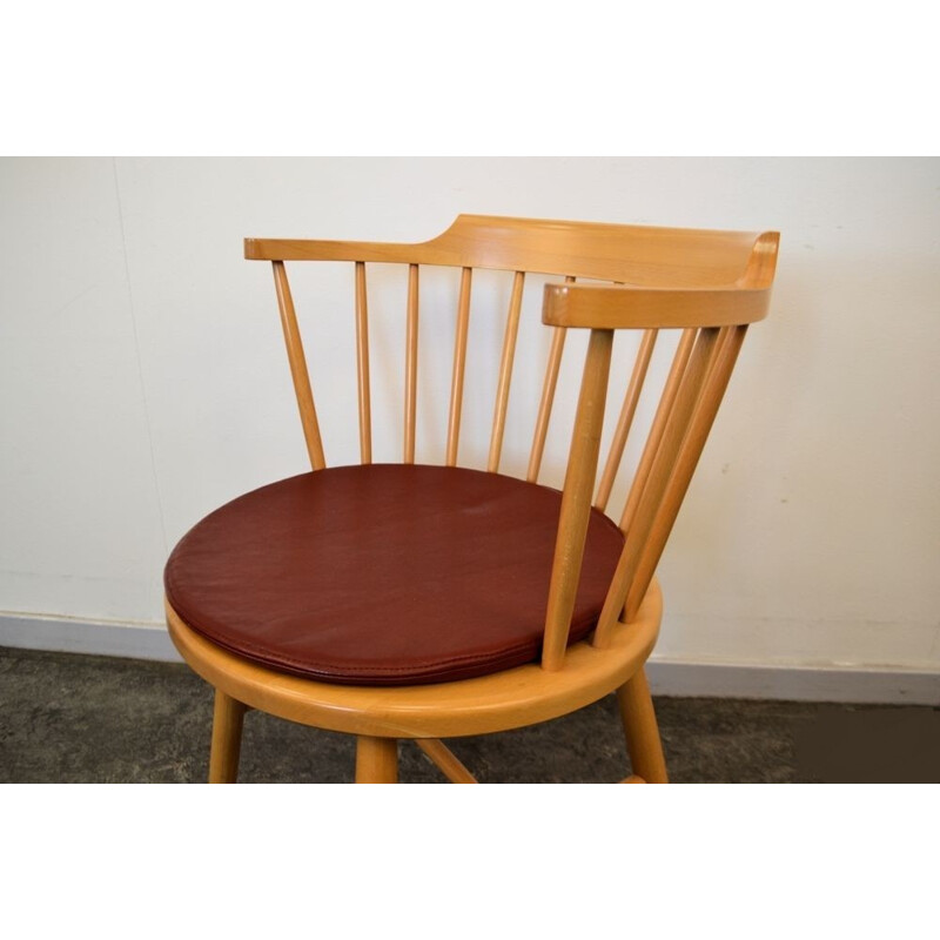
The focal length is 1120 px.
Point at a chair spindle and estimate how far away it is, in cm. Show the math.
Location: (577, 497)
Opposite edges: (551, 669), (603, 330)
Apparent size = √((603 - 551)² + (669 - 330)²) = 343 px
True size ≈ 23.7 cm
Distance from the camera = focal length × true size / apparent size = 1120 × 23.7 / 343 = 77.4 cm
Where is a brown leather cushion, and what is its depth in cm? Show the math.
Location: (383, 573)
Opposite edges: (165, 581), (616, 563)
Apparent size = √((616 - 165)² + (581 - 563)²) = 451 px
True size ≈ 38.0 cm
Distance from the camera = focal length × true size / apparent size = 1120 × 38.0 / 451 = 94.4 cm
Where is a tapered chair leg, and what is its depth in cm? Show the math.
Location: (642, 730)
Opposite edges: (631, 679), (653, 783)
Apparent size = √((653 - 631)² + (783 - 679)²) = 106 px
True size ≈ 9.8 cm
Distance from the camera = focal length × true size / apparent size = 1120 × 9.8 / 106 = 103.5 cm
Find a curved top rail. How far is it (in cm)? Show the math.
Location: (559, 253)
Opposite edges: (244, 243), (771, 257)
Apparent size = √((771 - 244)² + (257 - 243)²) = 527 px
True size ≈ 51.8 cm
Distance from the camera = focal length × true size / apparent size = 1120 × 51.8 / 527 = 110.1 cm
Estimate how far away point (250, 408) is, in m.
1.463
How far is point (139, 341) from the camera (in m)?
1.460
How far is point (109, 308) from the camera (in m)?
1.448
